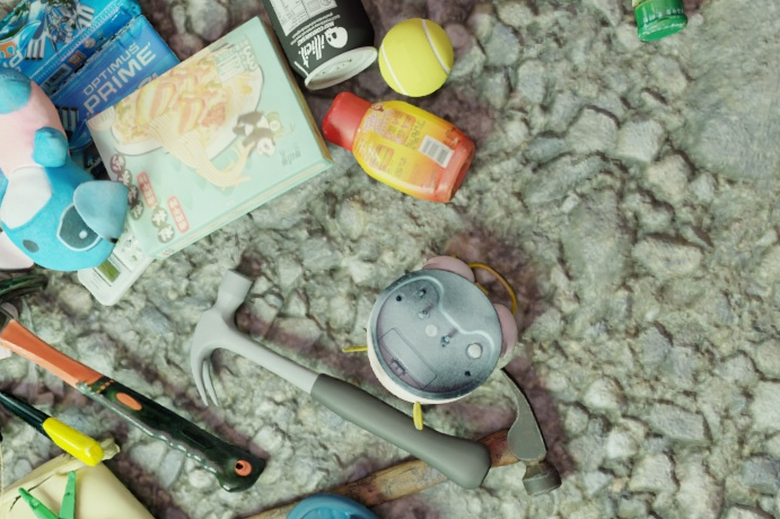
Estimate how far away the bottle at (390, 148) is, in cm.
92.9
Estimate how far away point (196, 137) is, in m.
0.926
